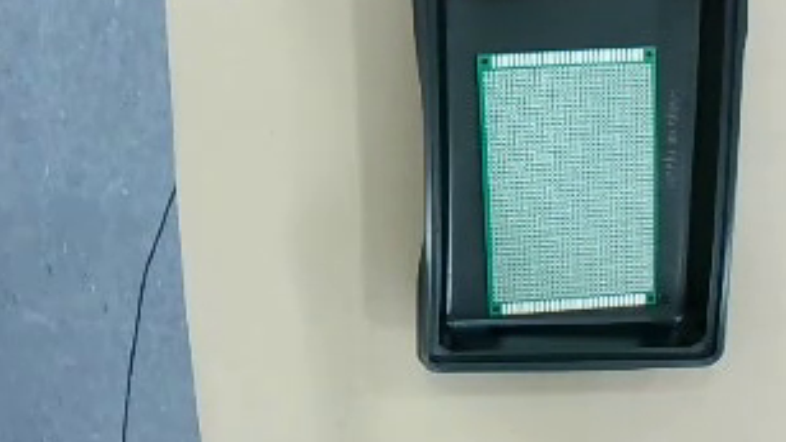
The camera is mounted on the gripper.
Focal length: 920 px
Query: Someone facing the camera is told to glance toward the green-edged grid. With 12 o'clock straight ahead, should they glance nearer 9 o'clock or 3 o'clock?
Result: 9 o'clock.
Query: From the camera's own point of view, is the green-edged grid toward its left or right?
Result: Right.
